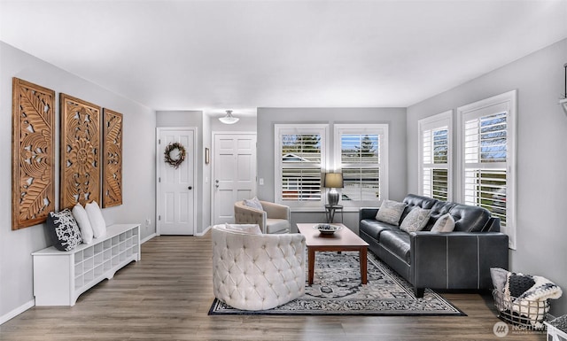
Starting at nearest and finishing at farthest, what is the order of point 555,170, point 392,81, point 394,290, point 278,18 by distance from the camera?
1. point 278,18
2. point 555,170
3. point 394,290
4. point 392,81

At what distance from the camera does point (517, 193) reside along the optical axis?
3145mm

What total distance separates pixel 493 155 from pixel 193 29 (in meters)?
3.41

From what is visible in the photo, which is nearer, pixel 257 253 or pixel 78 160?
pixel 257 253

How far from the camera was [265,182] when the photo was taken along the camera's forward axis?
568 centimetres

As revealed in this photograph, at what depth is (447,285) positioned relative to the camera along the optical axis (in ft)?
10.2

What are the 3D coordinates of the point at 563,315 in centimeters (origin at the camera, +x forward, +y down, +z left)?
(237, 112, -217)

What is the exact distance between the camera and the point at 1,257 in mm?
2674

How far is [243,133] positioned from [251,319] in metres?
4.69

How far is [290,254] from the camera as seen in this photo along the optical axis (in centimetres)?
289

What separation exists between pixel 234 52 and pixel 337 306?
8.66ft

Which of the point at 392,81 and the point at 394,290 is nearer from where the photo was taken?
the point at 394,290

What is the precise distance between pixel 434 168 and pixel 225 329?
3.83 meters

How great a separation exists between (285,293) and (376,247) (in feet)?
6.23

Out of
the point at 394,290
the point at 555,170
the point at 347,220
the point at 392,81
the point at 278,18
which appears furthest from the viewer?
the point at 347,220

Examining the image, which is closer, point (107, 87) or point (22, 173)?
point (22, 173)

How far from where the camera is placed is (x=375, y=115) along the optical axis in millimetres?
5719

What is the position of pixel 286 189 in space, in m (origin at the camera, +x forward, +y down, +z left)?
(5.71, 0.35, -0.06)

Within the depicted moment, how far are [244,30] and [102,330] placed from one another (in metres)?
2.74

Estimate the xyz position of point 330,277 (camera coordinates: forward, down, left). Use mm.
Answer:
(3701, 1296, -562)

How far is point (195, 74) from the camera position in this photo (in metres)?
3.66

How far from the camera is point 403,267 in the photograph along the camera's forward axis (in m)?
3.40

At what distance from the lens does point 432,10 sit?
2160 millimetres
